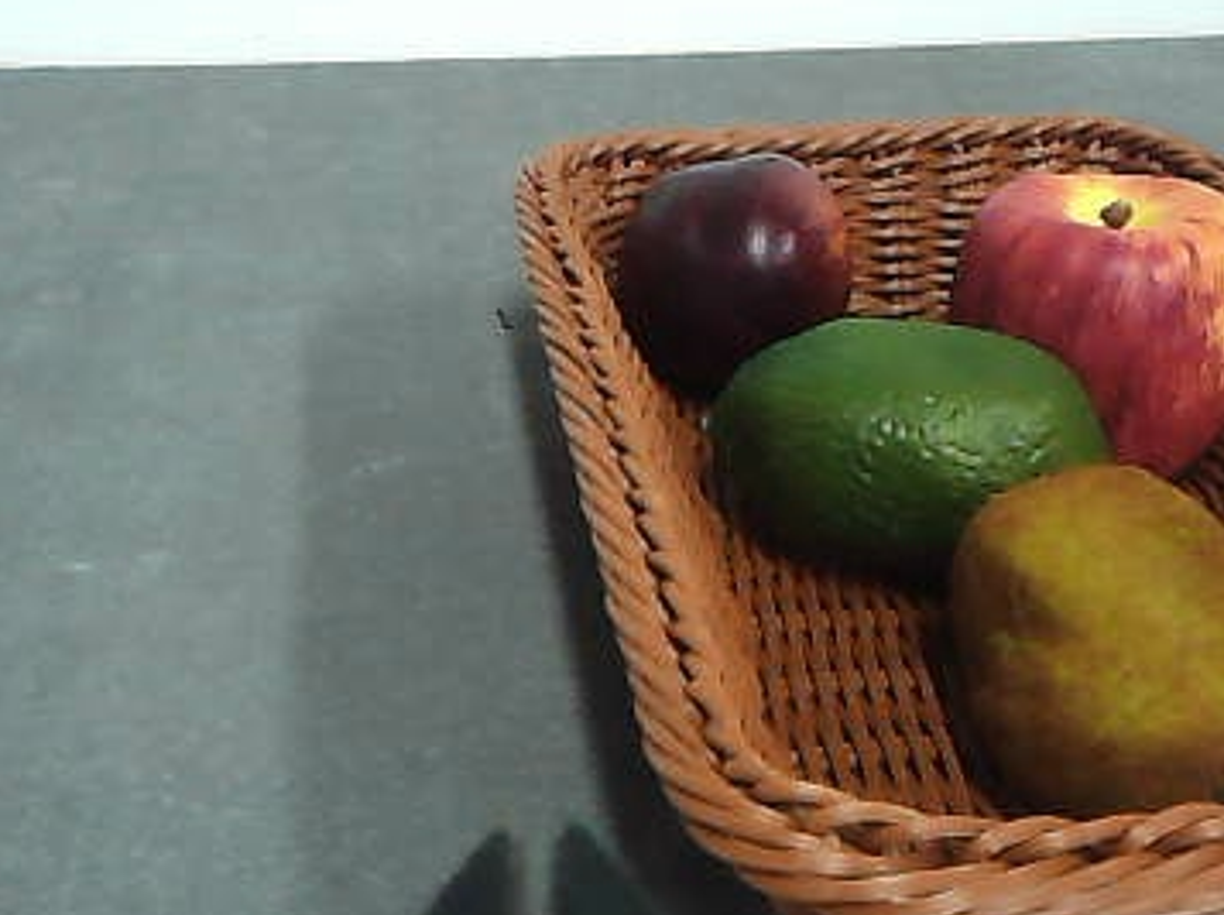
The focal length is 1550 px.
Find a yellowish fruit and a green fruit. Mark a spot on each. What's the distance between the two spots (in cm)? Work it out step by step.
Yellowish fruit: pixel (1122, 639), depth ≈ 26.1 cm
Green fruit: pixel (900, 433), depth ≈ 31.5 cm
Gap across the image ≈ 4.4 cm
Depth gap = 31.5 - 26.1 = 5.4 cm
Total distance = sqrt(gap across the image^2 + depth gap^2) = sqrt(4.4^2 + 5.4^2) = 7.0 cm
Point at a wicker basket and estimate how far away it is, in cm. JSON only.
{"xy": [625, 460], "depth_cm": 29.3}
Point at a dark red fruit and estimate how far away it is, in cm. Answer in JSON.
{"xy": [732, 258], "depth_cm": 38.1}
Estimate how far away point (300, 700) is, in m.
0.325
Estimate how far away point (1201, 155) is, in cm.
42.5
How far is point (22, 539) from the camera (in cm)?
37.4
